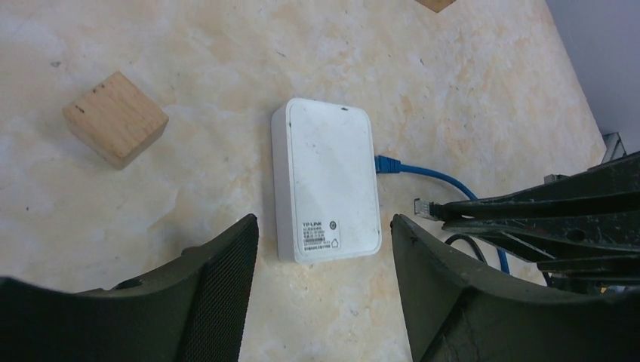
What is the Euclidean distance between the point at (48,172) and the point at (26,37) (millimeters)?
approximately 66 mm
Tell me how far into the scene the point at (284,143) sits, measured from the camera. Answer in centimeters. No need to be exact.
approximately 20 cm
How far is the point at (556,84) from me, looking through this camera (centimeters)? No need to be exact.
approximately 50 cm
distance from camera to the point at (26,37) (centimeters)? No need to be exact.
approximately 15 cm
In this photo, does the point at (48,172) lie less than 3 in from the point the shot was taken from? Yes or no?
no
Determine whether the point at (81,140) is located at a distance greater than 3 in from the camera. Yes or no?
yes
